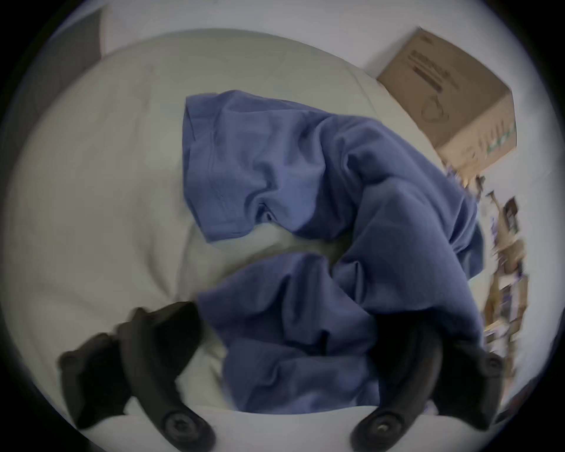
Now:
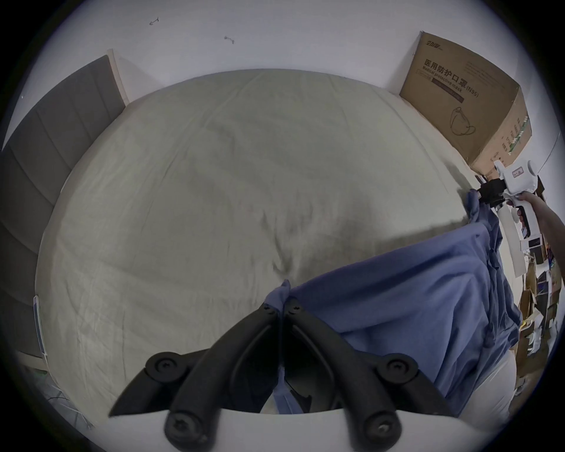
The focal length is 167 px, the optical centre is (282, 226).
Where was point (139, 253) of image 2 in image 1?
out of view
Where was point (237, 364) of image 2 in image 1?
on the gripper
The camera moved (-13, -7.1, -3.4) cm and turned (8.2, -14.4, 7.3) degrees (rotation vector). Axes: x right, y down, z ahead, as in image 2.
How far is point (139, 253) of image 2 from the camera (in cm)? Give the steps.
In image 1: out of view, so can't triangulate
Depth by eye: about 13.8 cm
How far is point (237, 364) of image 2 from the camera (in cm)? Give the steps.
In image 1: it moves with the camera, so can't triangulate
Depth by eye: about 4.5 cm
